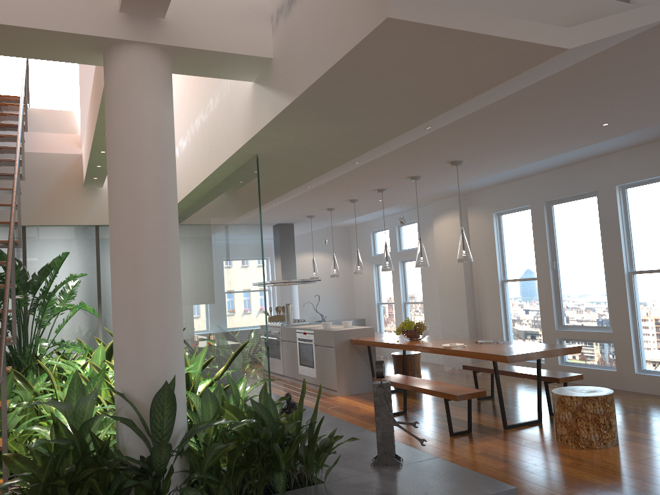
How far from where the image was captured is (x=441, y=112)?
3121mm

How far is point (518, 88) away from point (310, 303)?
350 inches

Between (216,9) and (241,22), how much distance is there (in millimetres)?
134

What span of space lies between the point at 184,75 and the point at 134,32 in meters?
2.42

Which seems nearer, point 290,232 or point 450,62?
point 450,62

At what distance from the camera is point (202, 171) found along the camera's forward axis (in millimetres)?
4510

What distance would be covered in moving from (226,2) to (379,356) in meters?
9.24

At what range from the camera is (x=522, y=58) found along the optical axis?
2.43 meters

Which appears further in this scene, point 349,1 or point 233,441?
point 233,441

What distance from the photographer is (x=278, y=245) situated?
9556 millimetres

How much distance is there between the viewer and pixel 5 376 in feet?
8.92

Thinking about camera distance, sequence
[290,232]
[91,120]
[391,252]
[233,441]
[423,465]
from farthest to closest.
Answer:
[391,252], [290,232], [91,120], [423,465], [233,441]

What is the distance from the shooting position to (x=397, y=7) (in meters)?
2.01

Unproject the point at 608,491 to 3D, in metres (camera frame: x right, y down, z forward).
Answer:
(1.72, 1.50, 3.52)

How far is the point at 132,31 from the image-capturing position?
8.89ft

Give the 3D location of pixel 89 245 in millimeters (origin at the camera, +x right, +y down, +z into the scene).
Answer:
(-2773, -19, 6601)

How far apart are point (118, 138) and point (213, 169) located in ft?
5.00

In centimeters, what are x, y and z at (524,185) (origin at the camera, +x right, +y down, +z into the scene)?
(267, -85, 782)

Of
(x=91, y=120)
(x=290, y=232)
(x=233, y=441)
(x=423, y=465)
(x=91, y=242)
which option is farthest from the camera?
(x=290, y=232)

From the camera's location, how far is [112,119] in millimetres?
2728

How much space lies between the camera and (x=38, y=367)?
501 cm

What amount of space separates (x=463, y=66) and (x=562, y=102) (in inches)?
70.2

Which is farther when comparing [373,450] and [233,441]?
[373,450]
